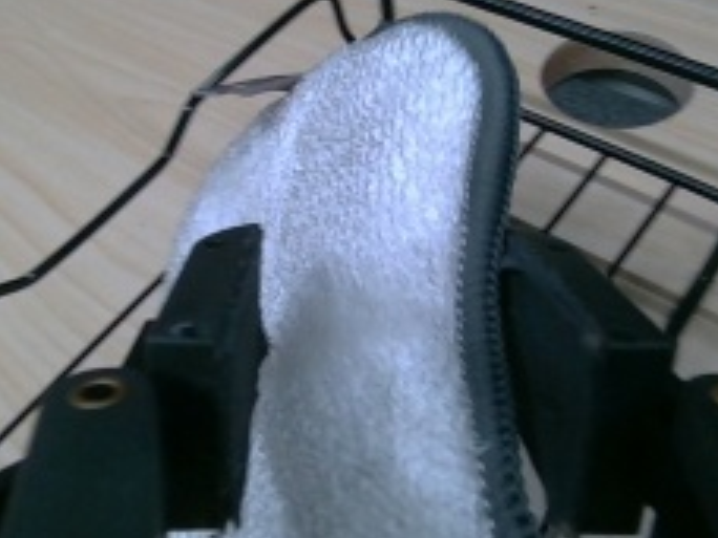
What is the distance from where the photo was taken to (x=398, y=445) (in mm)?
83

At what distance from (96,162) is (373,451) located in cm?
20.1

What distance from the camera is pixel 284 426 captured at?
92mm

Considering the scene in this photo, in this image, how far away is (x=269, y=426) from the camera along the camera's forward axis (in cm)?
9.3

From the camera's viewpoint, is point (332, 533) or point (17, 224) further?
point (17, 224)

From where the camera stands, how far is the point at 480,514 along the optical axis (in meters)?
0.077

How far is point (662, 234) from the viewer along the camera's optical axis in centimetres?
20.0

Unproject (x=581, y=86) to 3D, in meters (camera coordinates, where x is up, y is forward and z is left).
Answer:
(0.064, 0.241, -0.077)

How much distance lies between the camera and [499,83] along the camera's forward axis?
9.6 cm

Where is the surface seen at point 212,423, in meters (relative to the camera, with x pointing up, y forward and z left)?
(-0.017, 0.075, 0.016)

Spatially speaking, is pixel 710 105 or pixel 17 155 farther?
pixel 17 155

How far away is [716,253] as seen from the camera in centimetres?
18.1

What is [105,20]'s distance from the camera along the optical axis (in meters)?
0.296

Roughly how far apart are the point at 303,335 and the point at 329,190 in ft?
0.072

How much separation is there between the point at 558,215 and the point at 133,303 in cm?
13.1

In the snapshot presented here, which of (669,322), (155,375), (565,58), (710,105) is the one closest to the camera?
(155,375)

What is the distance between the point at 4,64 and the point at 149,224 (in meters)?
0.132
